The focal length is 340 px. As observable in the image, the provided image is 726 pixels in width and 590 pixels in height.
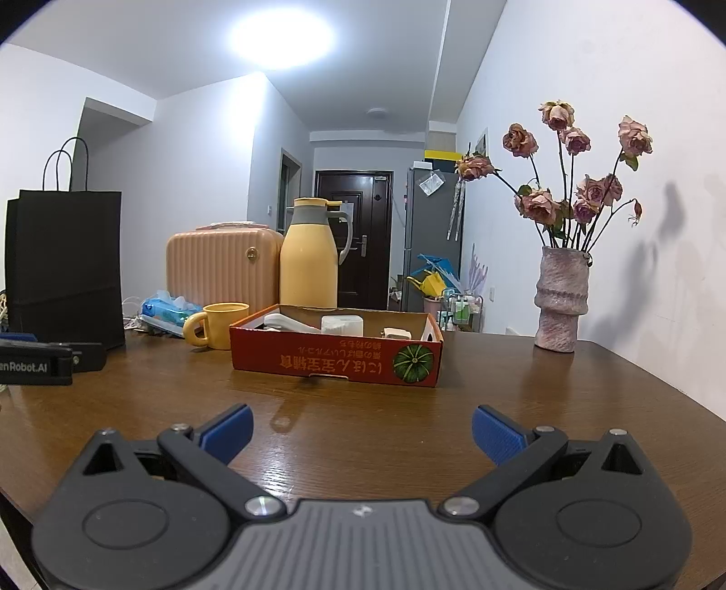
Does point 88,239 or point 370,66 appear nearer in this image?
point 88,239

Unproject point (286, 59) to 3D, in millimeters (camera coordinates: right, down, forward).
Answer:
(-711, -2472, 2333)

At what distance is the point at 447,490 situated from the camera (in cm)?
26.2

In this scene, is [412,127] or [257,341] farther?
[412,127]

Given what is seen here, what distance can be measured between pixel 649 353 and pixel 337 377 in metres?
0.695

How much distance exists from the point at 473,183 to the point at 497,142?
31.39 inches

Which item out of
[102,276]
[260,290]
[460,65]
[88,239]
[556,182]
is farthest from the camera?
[460,65]

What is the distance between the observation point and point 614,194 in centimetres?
53.2

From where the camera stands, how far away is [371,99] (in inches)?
128.73

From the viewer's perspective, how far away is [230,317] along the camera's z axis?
60.5 cm

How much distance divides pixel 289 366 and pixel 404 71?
3.315 meters

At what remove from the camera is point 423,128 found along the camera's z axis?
13.177 ft

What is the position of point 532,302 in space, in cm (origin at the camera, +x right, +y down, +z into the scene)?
(75.3, -10.9, 137.8)

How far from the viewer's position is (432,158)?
3.110 m

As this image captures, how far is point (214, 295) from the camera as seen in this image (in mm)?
762

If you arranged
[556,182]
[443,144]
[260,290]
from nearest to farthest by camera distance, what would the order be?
1. [260,290]
2. [556,182]
3. [443,144]

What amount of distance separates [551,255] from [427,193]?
2.675 metres

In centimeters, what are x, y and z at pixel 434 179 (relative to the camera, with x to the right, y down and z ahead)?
(68.5, -144.8, 304.0)

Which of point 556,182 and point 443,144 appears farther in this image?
point 443,144

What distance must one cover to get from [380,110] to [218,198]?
2293 mm

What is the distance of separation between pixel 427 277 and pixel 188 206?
2.386 metres

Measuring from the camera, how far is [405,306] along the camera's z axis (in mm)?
3432

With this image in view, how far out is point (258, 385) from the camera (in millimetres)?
469
